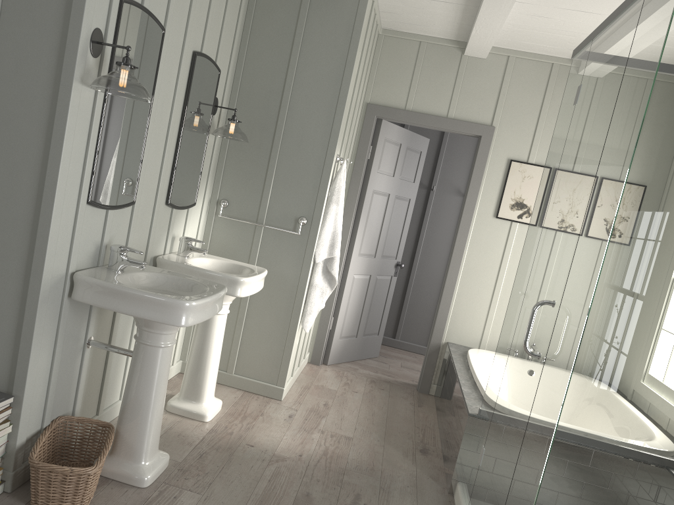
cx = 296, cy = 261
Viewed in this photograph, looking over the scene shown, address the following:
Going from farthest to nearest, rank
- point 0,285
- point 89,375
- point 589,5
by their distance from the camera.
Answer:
point 589,5 → point 89,375 → point 0,285

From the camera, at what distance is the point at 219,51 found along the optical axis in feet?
11.2

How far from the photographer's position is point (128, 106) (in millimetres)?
2528

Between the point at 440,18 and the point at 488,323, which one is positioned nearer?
the point at 440,18

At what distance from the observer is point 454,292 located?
4656mm

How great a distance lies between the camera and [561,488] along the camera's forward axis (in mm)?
1846

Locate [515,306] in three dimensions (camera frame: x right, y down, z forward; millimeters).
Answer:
(1057, 215, 2804)

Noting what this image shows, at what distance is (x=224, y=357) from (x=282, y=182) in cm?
126

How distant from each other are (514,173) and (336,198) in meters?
1.57

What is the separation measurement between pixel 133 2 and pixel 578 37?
117 inches

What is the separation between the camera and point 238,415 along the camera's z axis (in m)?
3.56

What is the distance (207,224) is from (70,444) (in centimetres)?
174

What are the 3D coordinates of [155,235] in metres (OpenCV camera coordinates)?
(-0.77, -0.14, 3.17)

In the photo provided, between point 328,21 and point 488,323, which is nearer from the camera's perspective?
point 328,21

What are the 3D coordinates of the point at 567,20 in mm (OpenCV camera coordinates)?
(1690, -1500, 3618)

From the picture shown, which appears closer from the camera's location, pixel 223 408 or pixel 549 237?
pixel 549 237

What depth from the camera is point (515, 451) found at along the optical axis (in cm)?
222

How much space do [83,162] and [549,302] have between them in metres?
1.88

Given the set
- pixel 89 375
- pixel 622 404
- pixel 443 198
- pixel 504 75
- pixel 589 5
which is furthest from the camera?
pixel 443 198

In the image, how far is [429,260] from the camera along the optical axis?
5963 mm

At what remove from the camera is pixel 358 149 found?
15.4 ft

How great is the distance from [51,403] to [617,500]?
85.0 inches

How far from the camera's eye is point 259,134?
3814 mm
